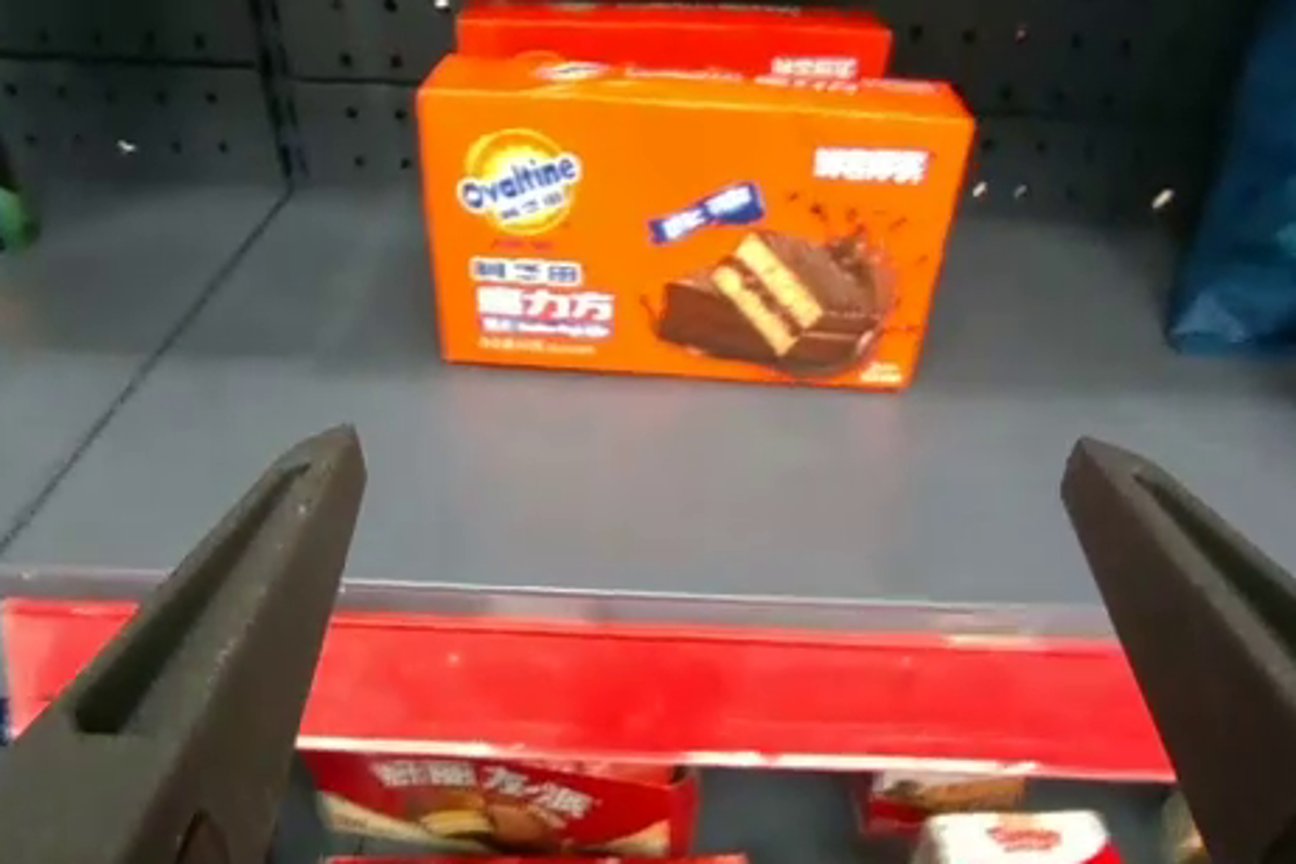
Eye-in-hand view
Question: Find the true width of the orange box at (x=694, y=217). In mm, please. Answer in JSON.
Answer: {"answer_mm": 110}

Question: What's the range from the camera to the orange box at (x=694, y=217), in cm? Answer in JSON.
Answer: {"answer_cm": 33.3}

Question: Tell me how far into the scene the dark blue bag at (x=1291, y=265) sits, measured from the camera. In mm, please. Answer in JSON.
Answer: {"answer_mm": 374}

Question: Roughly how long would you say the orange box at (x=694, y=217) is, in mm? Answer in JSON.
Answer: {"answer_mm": 189}

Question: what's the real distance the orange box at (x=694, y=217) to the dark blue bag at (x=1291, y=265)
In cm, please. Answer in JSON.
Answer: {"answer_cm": 25.0}

